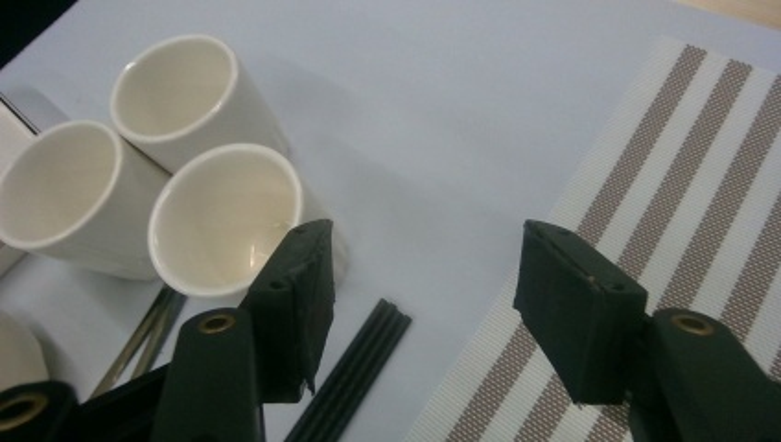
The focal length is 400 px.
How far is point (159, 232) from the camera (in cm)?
15.4
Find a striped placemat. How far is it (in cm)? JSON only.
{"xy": [671, 201], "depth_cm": 19.5}
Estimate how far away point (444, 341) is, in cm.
18.8
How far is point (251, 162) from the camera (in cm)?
16.6
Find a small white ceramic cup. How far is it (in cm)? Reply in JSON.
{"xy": [188, 105], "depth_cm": 21.0}
